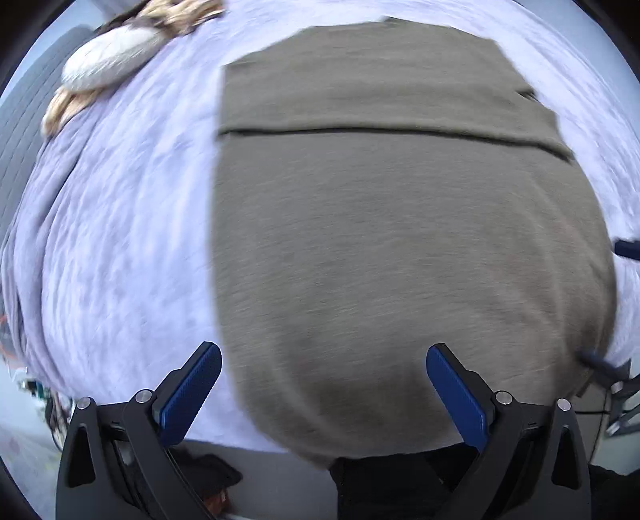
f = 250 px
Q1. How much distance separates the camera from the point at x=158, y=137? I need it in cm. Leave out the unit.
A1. 29.3

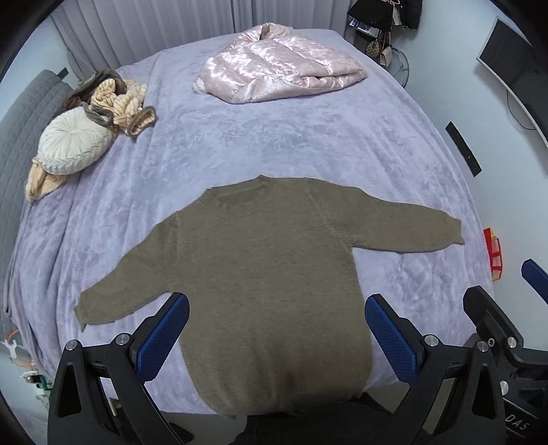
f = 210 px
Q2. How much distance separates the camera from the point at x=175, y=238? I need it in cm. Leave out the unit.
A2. 45.9

